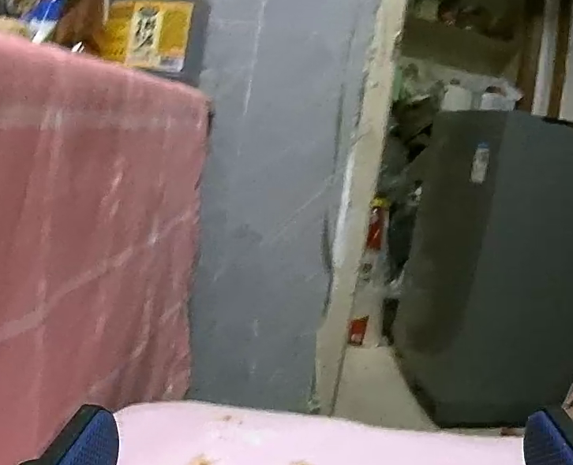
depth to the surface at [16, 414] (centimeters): 22.7
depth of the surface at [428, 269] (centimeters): 138.8
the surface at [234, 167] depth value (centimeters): 68.8
